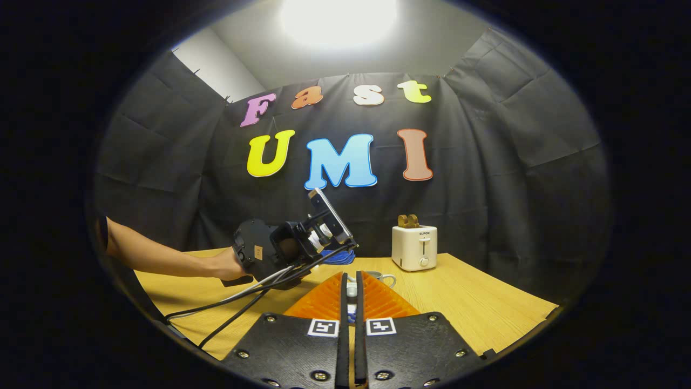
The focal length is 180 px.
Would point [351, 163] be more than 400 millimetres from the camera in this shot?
Yes.

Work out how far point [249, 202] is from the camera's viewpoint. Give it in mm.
862 millimetres or so.

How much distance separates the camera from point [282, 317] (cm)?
I'd estimate 6 centimetres.

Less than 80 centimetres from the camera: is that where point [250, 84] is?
No.

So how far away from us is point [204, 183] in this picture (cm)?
84 centimetres.

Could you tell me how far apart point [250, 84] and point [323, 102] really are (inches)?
roughly 62 inches

